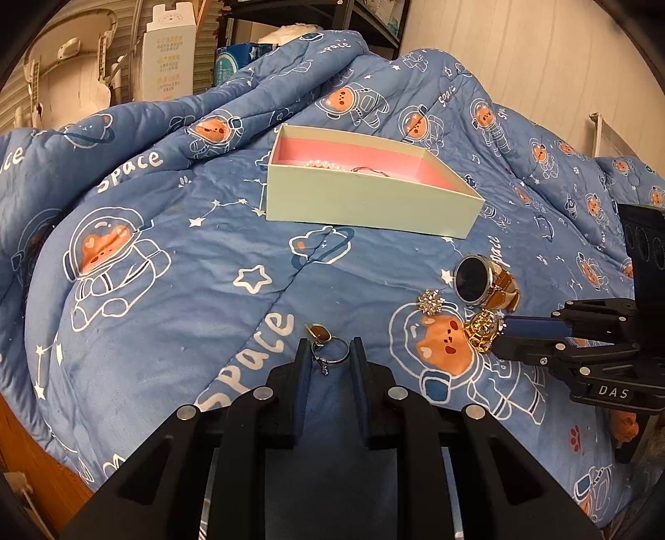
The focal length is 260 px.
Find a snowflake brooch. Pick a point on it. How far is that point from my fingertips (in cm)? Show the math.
Where the fingertips would meet: at (331, 346), depth ≈ 13.1 cm
Snowflake brooch: at (431, 302), depth ≈ 15.8 cm
Ahead = object depth - fingertip depth = 15.8 - 13.1 = 2.7 cm
Right of the fingertips ≈ 6.6 cm
Down from the fingertips ≈ -2.0 cm
Distance = sqrt(ahead^2 + right^2 + down^2) = sqrt(2.7^2 + 6.6^2 + (-2.0)^2) = 7.4 cm
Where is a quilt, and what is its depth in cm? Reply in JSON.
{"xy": [166, 270], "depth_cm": 13.1}
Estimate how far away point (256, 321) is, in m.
0.13
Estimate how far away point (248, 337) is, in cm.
11.9
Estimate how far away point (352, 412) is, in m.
0.10
